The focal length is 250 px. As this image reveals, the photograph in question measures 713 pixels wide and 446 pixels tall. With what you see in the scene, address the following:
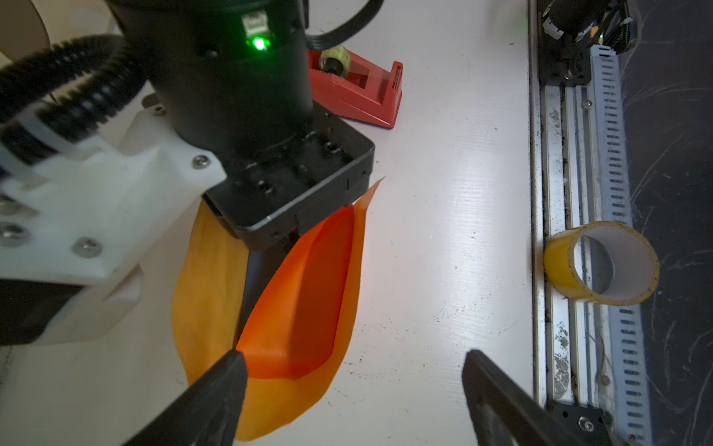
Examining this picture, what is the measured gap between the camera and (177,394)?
1.062ft

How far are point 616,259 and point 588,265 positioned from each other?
3.1 centimetres

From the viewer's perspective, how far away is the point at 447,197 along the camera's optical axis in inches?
14.09

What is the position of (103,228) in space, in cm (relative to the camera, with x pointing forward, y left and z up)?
(8.3, 8.5, -0.2)

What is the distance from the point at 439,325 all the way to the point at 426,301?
33mm

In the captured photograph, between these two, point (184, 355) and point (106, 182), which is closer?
point (106, 182)

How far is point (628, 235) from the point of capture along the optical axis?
0.951 ft

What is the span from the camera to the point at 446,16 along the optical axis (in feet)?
1.353

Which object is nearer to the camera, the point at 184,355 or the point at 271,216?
the point at 271,216

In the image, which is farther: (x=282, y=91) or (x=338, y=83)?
(x=338, y=83)

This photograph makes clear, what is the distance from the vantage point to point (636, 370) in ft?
0.999

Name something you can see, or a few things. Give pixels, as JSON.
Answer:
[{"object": "gift box", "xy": [303, 314]}]

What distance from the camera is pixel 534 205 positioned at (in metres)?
0.352

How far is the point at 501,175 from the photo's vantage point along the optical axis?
0.361 m

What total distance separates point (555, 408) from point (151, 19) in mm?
455

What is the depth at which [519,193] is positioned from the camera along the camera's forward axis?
0.356 metres

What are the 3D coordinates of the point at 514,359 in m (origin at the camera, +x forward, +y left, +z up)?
(0.317, -0.203, -0.164)

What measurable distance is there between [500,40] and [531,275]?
1.140ft
